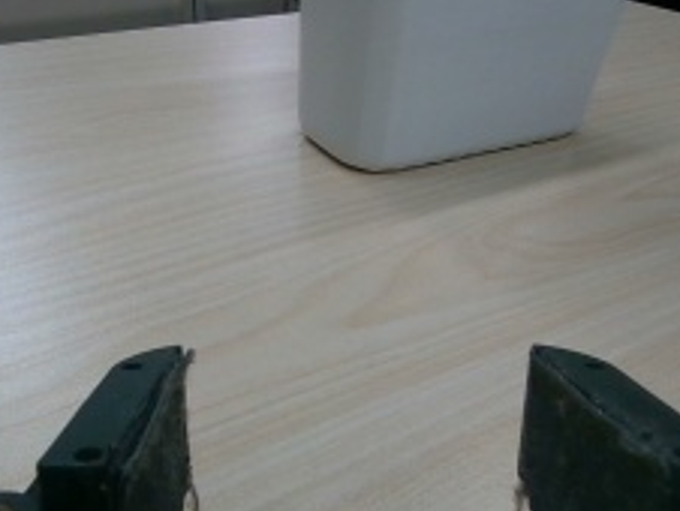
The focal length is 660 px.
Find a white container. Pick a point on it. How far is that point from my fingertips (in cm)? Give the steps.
Where the fingertips would meet: at (359, 388), depth ≈ 11.4 cm
White container: at (446, 67), depth ≈ 26.3 cm
Ahead = object depth - fingertip depth = 26.3 - 11.4 = 14.9 cm
Right of the fingertips ≈ 4.8 cm
Down from the fingertips ≈ -12.0 cm
Distance = √(ahead² + right² + down²) = √(14.9² + 4.8² + (-12.0)²) = 19.7 cm
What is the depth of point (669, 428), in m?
0.075
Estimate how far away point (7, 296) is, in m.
0.207
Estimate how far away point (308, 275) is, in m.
0.224
